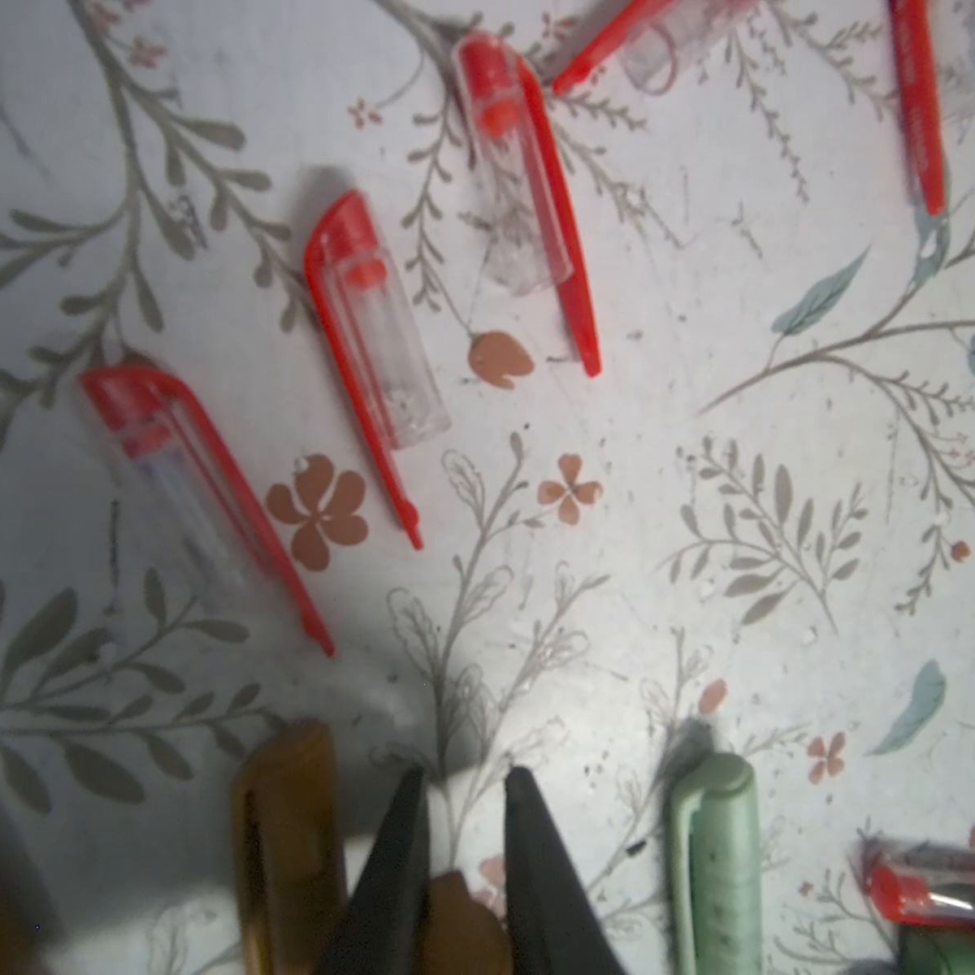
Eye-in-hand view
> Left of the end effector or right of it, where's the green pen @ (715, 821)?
Right.
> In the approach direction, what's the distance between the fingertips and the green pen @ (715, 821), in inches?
0.3 in.
